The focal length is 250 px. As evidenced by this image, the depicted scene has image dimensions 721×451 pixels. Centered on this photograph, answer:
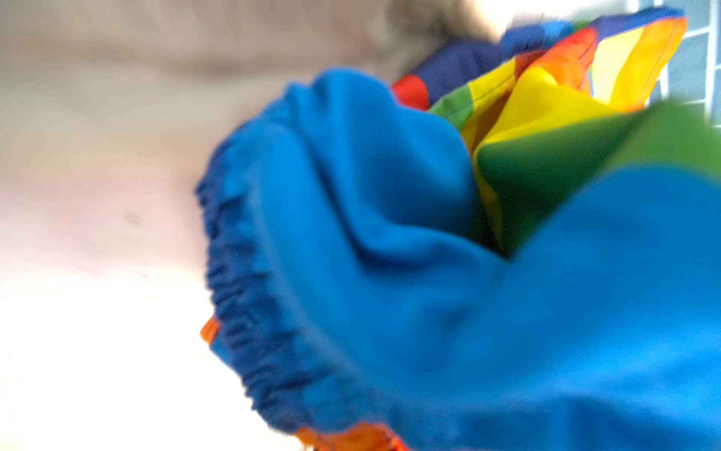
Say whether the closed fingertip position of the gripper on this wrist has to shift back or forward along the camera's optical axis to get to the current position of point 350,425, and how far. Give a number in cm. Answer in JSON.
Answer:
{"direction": "back", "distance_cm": 3.1}

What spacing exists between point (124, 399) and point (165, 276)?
50 mm

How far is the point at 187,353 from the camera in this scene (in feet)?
0.366

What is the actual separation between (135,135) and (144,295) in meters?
0.055

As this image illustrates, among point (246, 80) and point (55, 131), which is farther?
point (246, 80)

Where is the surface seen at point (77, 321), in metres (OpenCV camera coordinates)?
(-0.097, 0.025, 0.089)

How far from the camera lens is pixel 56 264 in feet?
0.268

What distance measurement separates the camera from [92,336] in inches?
3.62

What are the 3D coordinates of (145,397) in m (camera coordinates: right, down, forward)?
(-0.087, 0.061, 0.106)

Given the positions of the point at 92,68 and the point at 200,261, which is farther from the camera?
the point at 200,261

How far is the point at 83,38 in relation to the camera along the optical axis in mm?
71

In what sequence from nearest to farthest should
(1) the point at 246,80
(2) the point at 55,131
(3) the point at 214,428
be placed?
(2) the point at 55,131, (1) the point at 246,80, (3) the point at 214,428

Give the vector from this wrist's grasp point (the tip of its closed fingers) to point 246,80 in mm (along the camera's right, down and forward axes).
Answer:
(-39, -108, 1)

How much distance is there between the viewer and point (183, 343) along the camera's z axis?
0.110 metres

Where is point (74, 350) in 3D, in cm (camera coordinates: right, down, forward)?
(-10.0, 3.5, 9.0)

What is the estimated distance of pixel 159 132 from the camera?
3.35 inches

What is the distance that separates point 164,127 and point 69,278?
0.187 ft

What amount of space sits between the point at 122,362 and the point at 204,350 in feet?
0.093

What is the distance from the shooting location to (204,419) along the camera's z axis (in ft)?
0.403

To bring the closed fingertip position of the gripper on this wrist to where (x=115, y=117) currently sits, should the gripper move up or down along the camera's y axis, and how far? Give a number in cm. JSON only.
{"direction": "up", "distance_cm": 8.7}

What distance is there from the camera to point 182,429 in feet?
0.386

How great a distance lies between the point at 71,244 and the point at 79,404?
0.193 ft

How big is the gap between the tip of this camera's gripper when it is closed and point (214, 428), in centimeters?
8.4

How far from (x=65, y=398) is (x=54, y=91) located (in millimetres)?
98

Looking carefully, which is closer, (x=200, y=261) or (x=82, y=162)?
(x=82, y=162)

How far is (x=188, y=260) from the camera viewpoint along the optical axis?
0.339 ft

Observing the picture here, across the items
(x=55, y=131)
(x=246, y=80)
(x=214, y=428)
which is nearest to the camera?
(x=55, y=131)
